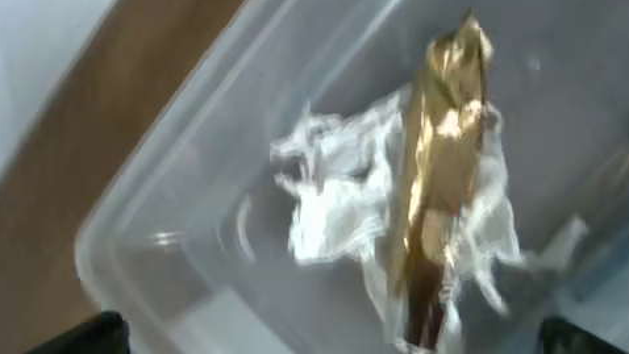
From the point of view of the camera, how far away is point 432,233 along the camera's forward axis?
0.209 m

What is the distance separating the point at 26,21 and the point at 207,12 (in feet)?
0.376

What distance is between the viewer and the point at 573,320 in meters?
0.226

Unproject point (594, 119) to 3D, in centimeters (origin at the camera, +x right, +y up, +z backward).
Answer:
(15.2, 3.1, -22.5)

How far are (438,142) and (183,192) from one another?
168 millimetres

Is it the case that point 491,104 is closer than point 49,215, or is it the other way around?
point 491,104

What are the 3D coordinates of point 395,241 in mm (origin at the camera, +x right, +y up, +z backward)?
(42, -34, -221)

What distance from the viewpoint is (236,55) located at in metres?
0.258

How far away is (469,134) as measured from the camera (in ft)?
0.690

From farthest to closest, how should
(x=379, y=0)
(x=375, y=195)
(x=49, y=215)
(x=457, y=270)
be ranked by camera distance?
1. (x=49, y=215)
2. (x=379, y=0)
3. (x=375, y=195)
4. (x=457, y=270)

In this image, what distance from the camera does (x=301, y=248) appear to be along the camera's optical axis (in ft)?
0.812

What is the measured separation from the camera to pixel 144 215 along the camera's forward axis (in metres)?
0.289

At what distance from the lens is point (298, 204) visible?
255 millimetres

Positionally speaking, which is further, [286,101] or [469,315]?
[286,101]

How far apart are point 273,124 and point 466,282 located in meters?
0.149

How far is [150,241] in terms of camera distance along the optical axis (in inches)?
11.77

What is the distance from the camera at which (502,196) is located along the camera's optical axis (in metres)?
0.226

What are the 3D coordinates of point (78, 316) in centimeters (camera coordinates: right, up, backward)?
(-17.6, -10.4, -32.3)

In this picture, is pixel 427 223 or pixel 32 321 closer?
pixel 427 223

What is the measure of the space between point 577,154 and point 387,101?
10.8cm

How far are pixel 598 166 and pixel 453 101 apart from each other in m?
0.090

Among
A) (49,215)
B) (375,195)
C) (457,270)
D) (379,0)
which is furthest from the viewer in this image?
(49,215)

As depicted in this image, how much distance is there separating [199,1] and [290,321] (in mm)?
224
